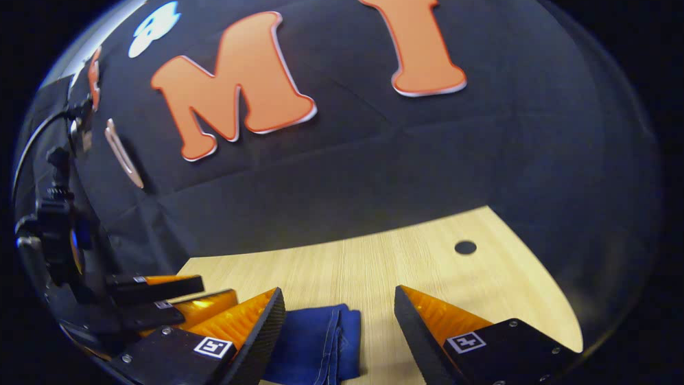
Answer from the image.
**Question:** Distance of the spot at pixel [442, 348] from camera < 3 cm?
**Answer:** No

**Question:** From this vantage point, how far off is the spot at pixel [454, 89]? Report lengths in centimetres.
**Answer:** 36.3 cm

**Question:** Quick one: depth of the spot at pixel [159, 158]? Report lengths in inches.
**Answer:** 17.1 in

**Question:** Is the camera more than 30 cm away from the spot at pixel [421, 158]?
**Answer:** Yes

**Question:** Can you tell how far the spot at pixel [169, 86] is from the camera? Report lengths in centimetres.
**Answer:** 32.4 cm

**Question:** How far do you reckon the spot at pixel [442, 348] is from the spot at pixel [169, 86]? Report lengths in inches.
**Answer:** 24.3 in

